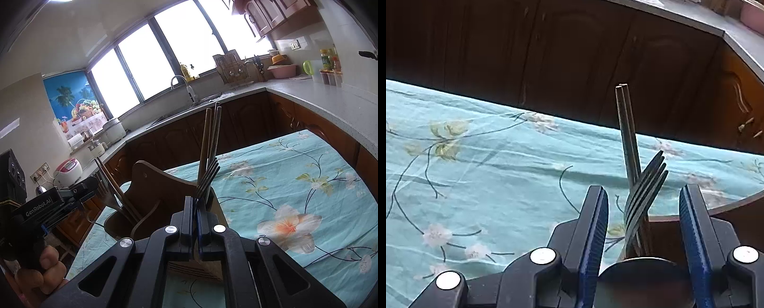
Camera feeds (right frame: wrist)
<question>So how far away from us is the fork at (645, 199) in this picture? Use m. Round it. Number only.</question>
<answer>0.12</answer>
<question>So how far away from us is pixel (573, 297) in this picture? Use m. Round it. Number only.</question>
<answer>0.08</answer>
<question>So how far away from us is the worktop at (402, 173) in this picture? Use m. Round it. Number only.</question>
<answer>0.30</answer>
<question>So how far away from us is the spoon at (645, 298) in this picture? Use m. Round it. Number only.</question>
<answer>0.10</answer>
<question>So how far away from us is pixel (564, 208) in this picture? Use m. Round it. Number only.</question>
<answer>0.31</answer>
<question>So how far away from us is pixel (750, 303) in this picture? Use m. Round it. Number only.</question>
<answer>0.06</answer>
